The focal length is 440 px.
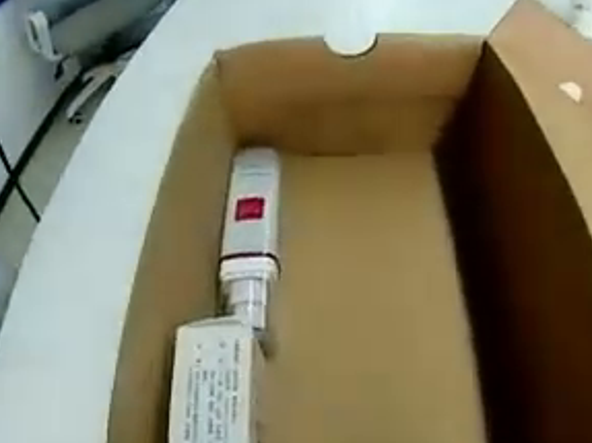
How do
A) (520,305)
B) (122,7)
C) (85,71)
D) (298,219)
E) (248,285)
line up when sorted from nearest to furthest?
(520,305)
(248,285)
(298,219)
(122,7)
(85,71)

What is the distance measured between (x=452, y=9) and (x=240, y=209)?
396mm

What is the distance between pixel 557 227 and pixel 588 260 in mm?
24

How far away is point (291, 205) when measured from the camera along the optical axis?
0.854ft

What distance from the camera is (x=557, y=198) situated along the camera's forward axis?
0.492 feet

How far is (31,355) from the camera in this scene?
0.727 feet

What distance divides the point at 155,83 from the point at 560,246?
14.72 inches

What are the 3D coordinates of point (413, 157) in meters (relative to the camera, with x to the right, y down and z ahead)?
(0.076, -0.044, 0.279)

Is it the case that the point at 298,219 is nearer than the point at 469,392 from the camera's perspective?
No

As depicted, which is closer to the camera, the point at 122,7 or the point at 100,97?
the point at 122,7

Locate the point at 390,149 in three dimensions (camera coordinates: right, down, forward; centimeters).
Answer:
(6.1, -4.8, 27.8)

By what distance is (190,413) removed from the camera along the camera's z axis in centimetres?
12.7

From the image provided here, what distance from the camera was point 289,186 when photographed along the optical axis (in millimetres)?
270

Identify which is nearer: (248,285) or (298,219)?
(248,285)

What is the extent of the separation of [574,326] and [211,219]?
0.555 ft

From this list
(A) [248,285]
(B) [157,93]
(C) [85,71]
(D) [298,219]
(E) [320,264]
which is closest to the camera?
(A) [248,285]

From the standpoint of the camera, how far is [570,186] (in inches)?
5.56

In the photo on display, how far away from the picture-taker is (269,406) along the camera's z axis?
7.28 inches

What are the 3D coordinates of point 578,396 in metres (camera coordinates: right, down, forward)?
(0.098, 0.058, 0.119)

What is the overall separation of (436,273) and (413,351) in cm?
4.7

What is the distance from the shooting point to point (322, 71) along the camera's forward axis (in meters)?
0.236

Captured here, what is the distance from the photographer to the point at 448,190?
25.7 centimetres

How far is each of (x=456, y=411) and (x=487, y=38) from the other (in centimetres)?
20.1
